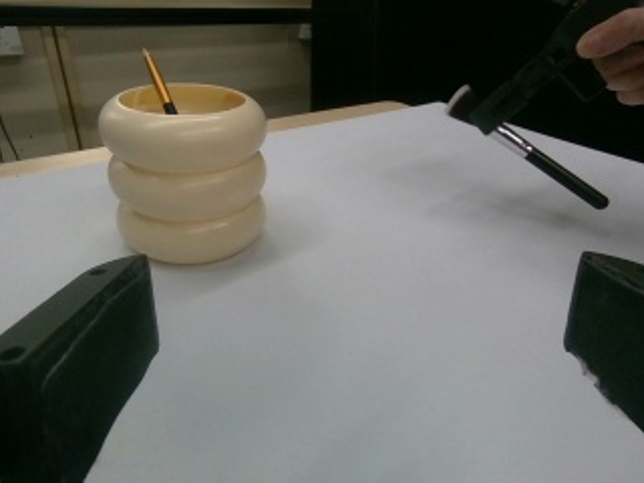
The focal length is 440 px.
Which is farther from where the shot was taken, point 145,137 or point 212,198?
point 212,198

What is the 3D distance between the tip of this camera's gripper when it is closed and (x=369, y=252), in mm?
211

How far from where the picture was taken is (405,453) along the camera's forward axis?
18.9 cm

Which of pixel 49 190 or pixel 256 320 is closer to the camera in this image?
pixel 256 320

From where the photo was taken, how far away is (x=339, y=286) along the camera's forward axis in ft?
0.932

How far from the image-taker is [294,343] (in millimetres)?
240

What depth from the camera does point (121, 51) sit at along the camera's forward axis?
139.5cm

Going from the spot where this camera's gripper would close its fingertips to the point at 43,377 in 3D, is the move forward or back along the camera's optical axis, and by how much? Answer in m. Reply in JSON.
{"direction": "back", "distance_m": 0.058}

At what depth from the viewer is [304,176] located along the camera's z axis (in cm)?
43.2

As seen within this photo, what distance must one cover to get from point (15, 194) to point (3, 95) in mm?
1133

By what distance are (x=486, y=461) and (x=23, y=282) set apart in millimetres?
275

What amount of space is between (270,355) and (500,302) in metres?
0.153

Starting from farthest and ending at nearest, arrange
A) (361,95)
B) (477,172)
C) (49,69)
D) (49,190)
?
1. (361,95)
2. (49,69)
3. (477,172)
4. (49,190)

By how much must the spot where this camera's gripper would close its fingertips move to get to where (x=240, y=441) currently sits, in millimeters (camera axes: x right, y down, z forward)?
(-43, 79, 74)

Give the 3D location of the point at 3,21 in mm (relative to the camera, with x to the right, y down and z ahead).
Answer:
(-642, -443, 863)

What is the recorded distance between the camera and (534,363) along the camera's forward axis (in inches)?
9.46

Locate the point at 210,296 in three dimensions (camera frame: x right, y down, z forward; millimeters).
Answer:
(-69, 34, 267)

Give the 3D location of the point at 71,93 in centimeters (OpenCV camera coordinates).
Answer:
(-77.8, -45.9, 133.6)

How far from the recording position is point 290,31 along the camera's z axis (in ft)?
5.913

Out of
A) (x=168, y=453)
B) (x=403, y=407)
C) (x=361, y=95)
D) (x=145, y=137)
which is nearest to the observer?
(x=168, y=453)

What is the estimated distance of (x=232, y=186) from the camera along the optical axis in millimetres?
273

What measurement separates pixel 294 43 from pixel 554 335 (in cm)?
183.1

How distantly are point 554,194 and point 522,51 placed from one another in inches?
34.22

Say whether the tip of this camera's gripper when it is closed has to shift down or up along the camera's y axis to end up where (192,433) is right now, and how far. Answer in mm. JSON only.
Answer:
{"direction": "down", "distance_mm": 76}

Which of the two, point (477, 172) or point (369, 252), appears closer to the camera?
point (369, 252)

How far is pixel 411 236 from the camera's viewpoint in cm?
34.6

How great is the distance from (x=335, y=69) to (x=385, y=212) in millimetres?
1257
